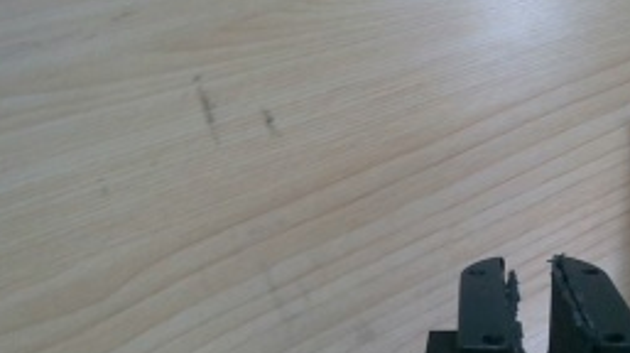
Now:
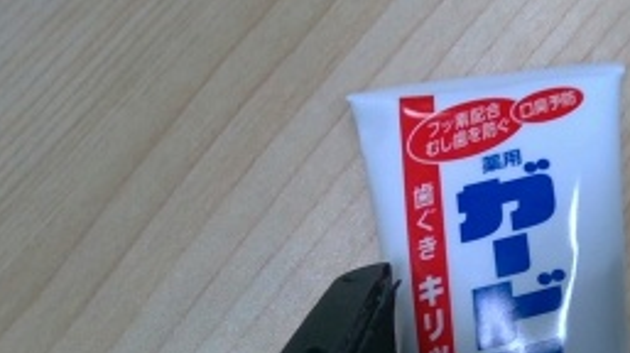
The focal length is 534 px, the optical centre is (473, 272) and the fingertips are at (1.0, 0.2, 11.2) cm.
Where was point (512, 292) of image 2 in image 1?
out of view
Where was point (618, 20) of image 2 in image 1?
out of view
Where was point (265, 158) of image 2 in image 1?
[571, 132]
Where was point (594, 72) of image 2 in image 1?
out of view
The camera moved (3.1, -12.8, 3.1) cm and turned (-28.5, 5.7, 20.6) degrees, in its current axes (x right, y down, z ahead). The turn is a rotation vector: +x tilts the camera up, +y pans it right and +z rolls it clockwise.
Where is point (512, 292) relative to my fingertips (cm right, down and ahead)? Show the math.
In image 1: out of view, so can't triangulate
Estimated depth ~ 10.3 cm
Right of the camera = (x - centre x) * depth / focal length = (512 - 473) * 10.3 / 534 = 0.8 cm
Down from the camera = (y - centre y) * depth / focal length = (292 - 272) * 10.3 / 534 = 0.4 cm
Offset = (right, down, depth) - fingertips = (0.8, 0.4, 10.3) - (1.0, 0.2, 11.2) = (-0.2, 0.2, -0.9) cm
Between the fingers? yes
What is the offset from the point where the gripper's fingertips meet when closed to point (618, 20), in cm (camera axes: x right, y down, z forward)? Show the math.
In image 1: out of view, so can't triangulate
Estimated depth ~ 12.8 cm
Right of the camera = (x - centre x) * depth / focal length = (618 - 473) * 12.8 / 534 = 3.5 cm
Down from the camera = (y - centre y) * depth / focal length = (20 - 272) * 12.8 / 534 = -6.0 cm
Offset = (right, down, depth) - fingertips = (3.5, -6.0, 12.8) - (1.0, 0.2, 11.2) = (2.5, -6.2, 1.6) cm
Between the fingers? no
